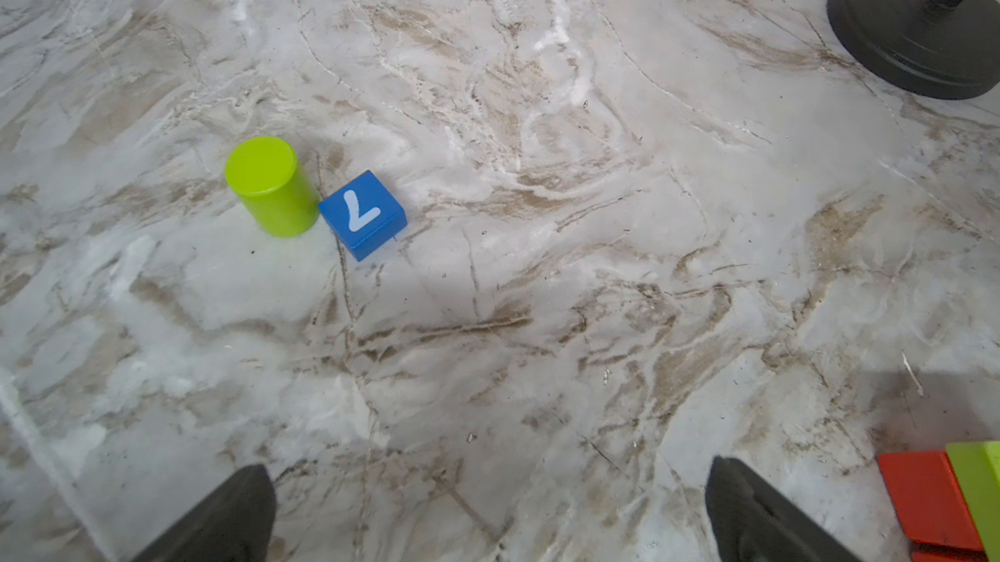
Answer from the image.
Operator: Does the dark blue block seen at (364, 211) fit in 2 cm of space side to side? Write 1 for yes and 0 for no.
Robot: 0
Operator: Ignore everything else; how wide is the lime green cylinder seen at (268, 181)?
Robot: Something like 27 mm.
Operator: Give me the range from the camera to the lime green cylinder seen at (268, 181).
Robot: Its depth is about 186 mm.
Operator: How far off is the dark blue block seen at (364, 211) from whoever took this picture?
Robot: 208 mm.
